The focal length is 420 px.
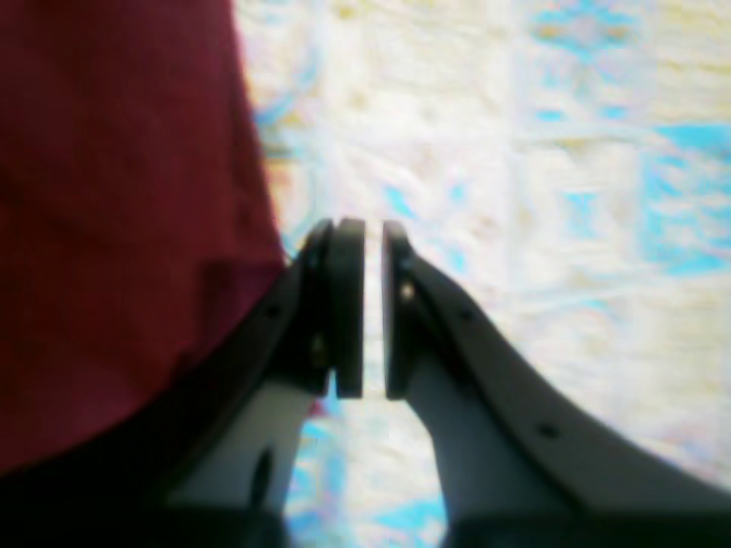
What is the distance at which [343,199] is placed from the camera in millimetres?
173

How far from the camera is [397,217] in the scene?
18.2 centimetres

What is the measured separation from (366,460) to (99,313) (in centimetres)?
12.9

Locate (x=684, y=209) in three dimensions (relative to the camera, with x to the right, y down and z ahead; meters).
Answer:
(0.184, -0.037, 0.239)

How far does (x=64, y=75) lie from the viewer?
13.6cm

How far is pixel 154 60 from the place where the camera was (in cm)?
14.4

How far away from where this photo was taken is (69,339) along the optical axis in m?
0.148

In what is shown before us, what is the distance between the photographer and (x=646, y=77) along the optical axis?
21.7 centimetres

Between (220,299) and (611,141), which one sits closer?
(220,299)

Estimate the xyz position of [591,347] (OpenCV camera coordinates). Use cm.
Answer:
(12.5, 4.1, 23.0)

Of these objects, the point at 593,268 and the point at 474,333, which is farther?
the point at 593,268

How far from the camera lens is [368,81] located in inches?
6.70

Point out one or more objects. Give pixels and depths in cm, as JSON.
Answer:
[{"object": "t-shirt", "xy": [68, 229], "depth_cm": 14.3}]

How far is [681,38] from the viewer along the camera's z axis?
0.221 meters

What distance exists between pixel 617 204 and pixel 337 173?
0.154 metres

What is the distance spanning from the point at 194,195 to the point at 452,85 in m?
0.118

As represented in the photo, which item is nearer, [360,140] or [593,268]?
[360,140]

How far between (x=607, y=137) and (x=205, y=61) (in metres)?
0.192
